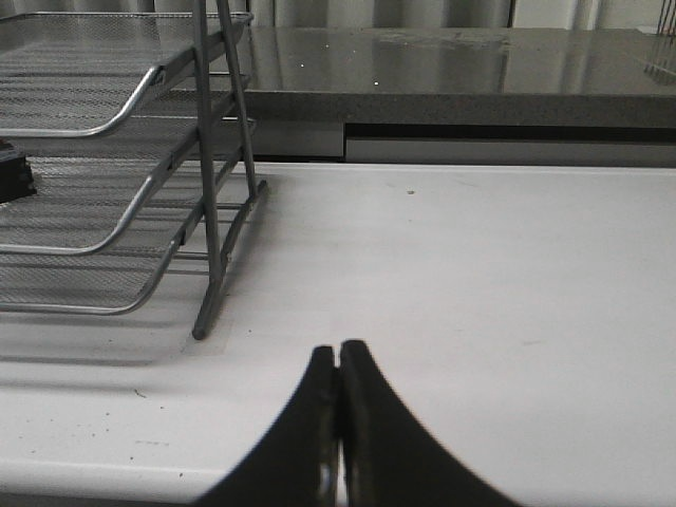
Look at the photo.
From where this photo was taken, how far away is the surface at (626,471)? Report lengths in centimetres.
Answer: It's about 29.2 centimetres away.
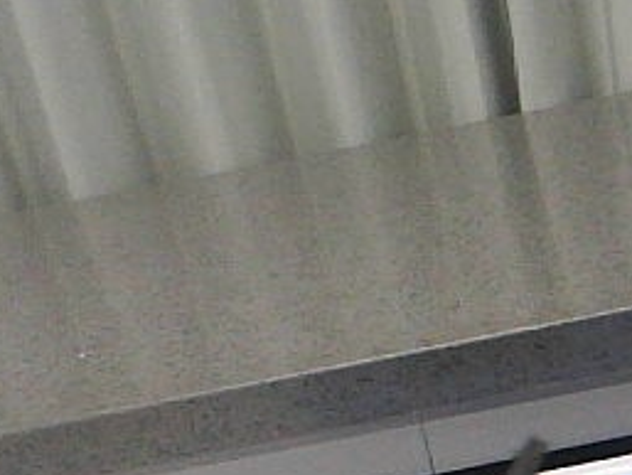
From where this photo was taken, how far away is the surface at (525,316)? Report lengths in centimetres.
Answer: It's about 70.7 centimetres away.
